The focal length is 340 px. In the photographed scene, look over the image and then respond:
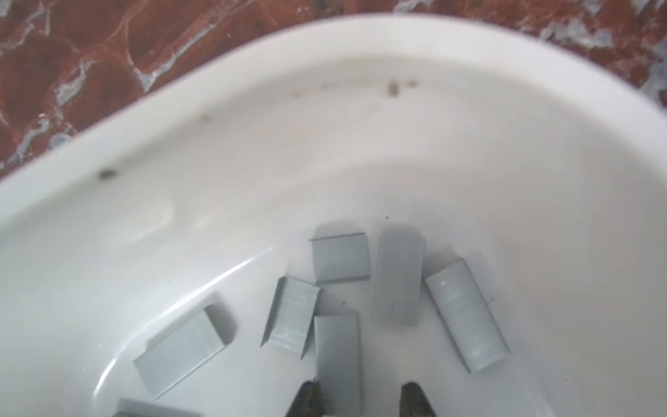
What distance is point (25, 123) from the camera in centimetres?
12.9

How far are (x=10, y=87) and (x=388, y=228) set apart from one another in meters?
0.142

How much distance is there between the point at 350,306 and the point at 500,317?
0.043m

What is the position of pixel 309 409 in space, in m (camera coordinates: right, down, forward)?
(-0.005, 0.043, 0.082)

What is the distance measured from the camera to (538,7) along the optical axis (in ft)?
0.343

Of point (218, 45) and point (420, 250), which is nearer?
point (420, 250)

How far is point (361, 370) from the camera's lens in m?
0.102

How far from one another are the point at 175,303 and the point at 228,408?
1.32 inches

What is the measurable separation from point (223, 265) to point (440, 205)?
67 millimetres

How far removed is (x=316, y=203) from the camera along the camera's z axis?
104mm

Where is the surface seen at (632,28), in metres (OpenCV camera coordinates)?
(0.093, -0.052, 0.100)

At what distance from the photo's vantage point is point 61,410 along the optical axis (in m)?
0.110

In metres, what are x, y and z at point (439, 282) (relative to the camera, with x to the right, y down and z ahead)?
(0.030, 0.019, 0.096)

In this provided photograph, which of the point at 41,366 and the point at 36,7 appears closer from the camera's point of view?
the point at 41,366

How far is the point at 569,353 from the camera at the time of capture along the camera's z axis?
88mm

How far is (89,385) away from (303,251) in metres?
0.076

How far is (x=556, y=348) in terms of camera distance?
9.1 cm

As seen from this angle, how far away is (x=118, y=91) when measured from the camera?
12.4 cm

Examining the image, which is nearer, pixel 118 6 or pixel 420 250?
pixel 420 250

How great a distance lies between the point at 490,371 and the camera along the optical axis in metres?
0.096

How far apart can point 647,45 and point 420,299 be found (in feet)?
0.332
